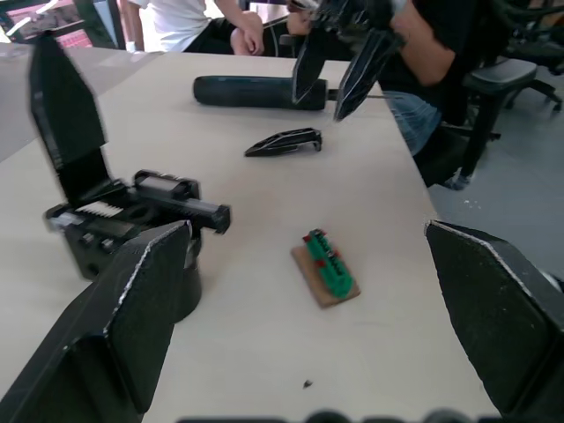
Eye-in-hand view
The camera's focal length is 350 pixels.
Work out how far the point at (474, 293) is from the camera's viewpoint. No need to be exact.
8 centimeters
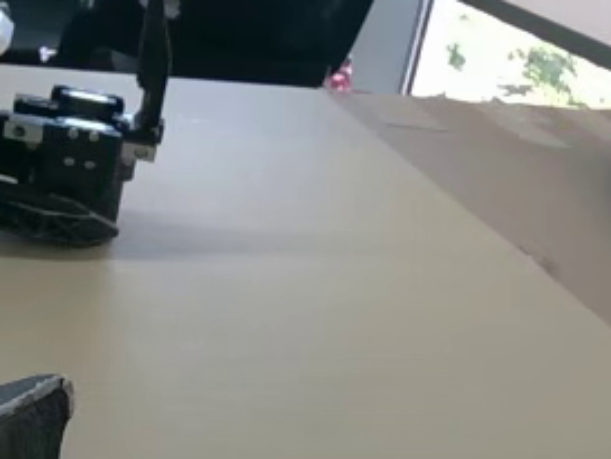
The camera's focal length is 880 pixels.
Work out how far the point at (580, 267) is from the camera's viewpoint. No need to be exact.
56 centimeters
